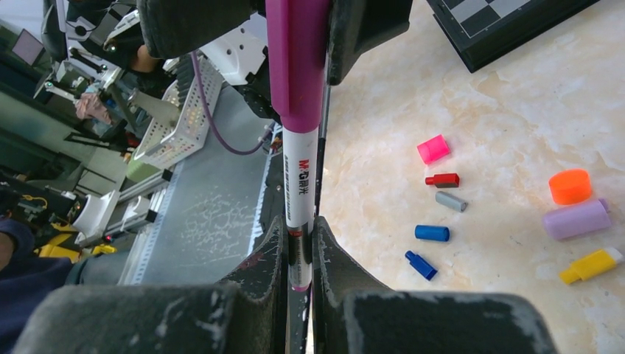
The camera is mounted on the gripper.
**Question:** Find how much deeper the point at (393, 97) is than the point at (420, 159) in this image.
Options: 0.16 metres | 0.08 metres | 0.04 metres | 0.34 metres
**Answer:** 0.08 metres

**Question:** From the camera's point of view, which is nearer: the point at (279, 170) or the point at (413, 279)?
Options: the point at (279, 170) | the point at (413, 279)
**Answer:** the point at (413, 279)

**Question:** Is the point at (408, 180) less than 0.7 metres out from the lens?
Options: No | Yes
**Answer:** Yes

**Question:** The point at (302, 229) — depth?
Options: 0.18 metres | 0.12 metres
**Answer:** 0.12 metres

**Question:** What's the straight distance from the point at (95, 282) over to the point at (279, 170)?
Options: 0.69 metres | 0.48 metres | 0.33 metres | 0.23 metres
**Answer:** 0.69 metres

